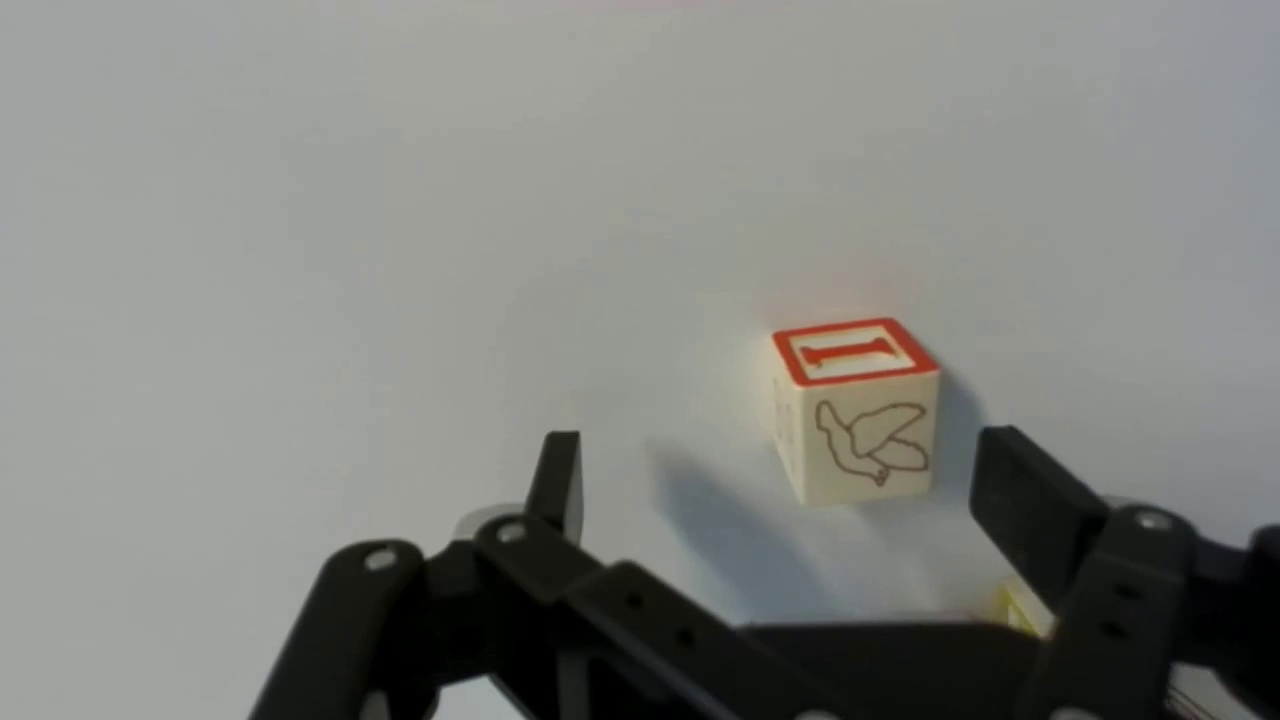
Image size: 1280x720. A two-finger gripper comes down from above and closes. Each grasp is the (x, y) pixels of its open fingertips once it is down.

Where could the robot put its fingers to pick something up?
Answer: [[727, 404], [945, 375]]

